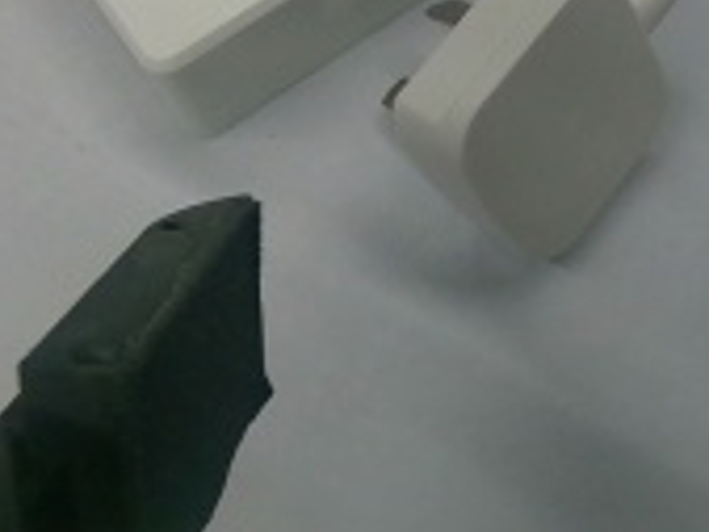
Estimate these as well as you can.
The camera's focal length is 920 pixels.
<question>Out of the plug near (530, 98) and the spot at pixel (497, 312), which one is the farther away? Reply in plain English.</question>
<answer>Farther: the spot at pixel (497, 312)</answer>
<question>Find which of the spot at pixel (463, 500) and the spot at pixel (27, 43) lies farther from the camera. Reply in plain English.</question>
<answer>The spot at pixel (27, 43) is farther.</answer>
<question>Work out which of the spot at pixel (127, 353) and the spot at pixel (631, 333) is closer to the camera. Reply in plain English.</question>
<answer>The spot at pixel (127, 353) is closer to the camera.</answer>
<question>What distance separates the spot at pixel (513, 161) from the camera? Reply in plain English.</question>
<answer>12.5 cm from the camera.</answer>
<question>How far is the spot at pixel (337, 286) from me, looking through this camera? Reply in plain English.</question>
<answer>15.2 cm or so.</answer>
<question>Find the distance between the plug near (530, 98) and the spot at pixel (513, 161). Reply in plain English.</question>
<answer>Looks like 0.9 cm.</answer>
<question>How long would a straight line from the spot at pixel (27, 43) to the spot at pixel (463, 500) be? Reply in plain English.</question>
<answer>My estimate is 11.3 cm.</answer>
